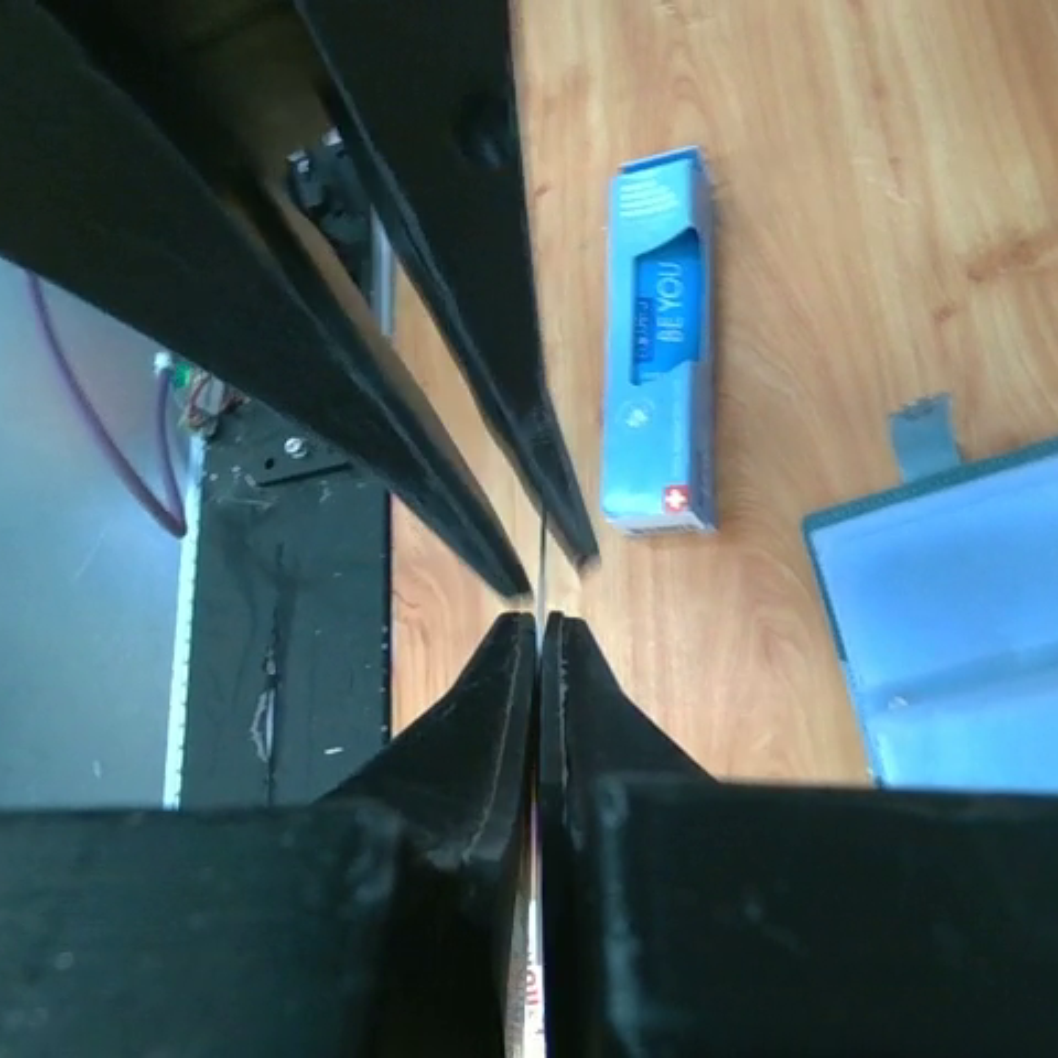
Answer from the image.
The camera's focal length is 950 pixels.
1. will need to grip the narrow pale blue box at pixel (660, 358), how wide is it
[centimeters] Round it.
approx. 4 cm
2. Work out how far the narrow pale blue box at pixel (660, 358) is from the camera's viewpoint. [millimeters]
approx. 388 mm
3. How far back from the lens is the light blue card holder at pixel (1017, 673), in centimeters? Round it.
approx. 31 cm
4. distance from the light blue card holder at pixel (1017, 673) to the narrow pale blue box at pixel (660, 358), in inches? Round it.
approx. 7 in
